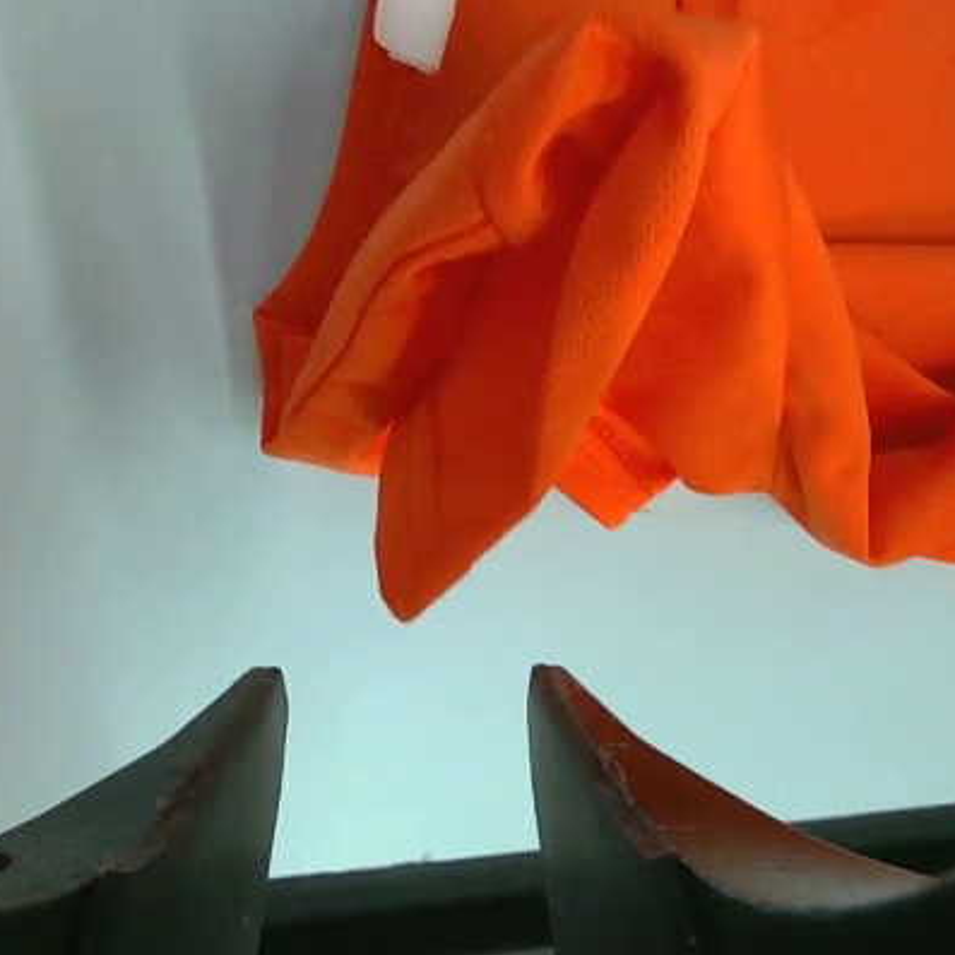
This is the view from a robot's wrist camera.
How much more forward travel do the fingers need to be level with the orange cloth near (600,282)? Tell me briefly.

0.035 meters or so.

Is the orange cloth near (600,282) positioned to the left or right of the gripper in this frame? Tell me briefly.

Going by the photo, right.

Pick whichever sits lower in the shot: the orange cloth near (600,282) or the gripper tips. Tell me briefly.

In the shot, the gripper tips appear lower than the orange cloth near (600,282).

